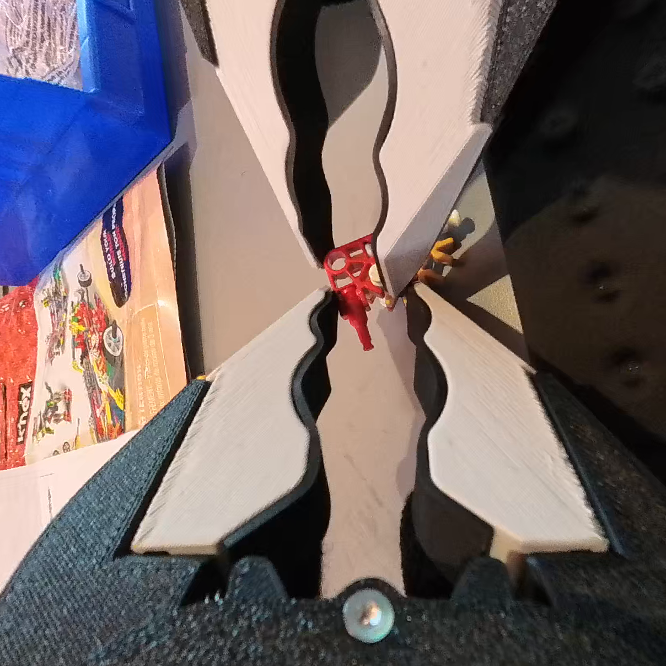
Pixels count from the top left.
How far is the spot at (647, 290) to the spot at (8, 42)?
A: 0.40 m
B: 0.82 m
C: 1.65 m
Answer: A
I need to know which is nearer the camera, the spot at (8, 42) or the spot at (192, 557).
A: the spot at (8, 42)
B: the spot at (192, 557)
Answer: B
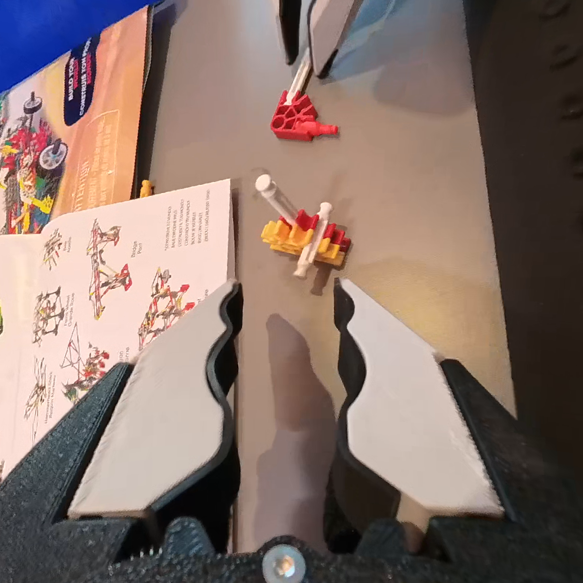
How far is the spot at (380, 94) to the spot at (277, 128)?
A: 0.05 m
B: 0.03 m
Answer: A
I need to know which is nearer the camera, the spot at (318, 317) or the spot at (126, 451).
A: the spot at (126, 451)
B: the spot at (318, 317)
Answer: A
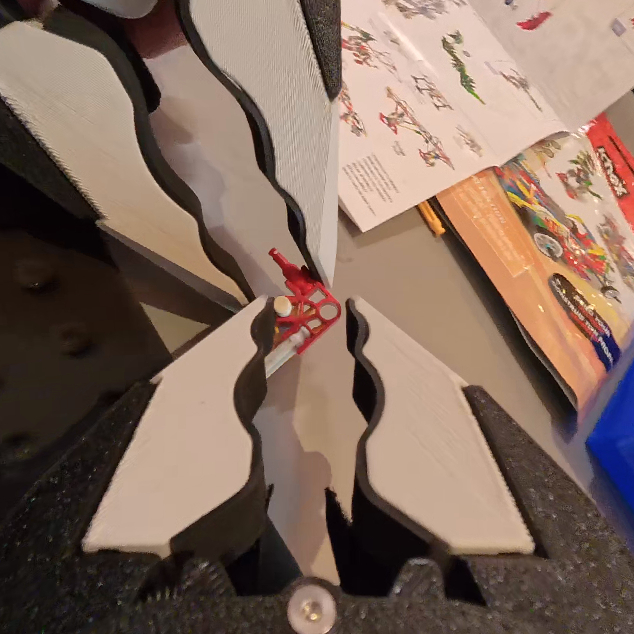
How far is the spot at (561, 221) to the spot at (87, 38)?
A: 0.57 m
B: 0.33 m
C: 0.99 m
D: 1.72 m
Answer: B
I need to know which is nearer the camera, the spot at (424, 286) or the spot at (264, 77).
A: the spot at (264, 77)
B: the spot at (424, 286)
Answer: A
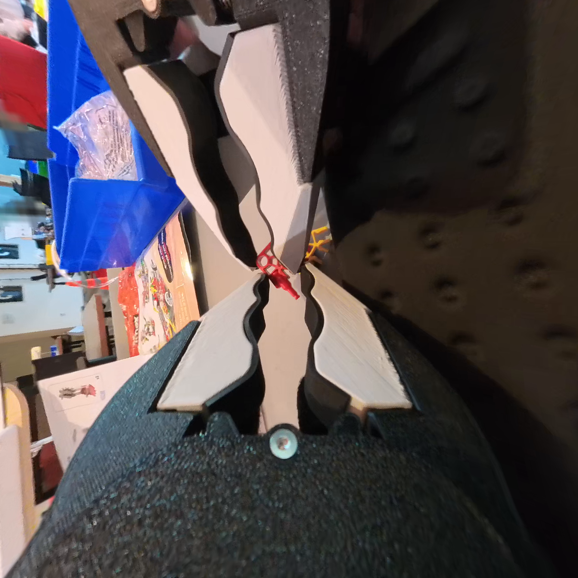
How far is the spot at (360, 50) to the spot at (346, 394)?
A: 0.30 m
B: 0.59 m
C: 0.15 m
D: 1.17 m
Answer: C
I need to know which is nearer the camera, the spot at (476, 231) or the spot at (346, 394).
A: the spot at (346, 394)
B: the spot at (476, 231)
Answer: A
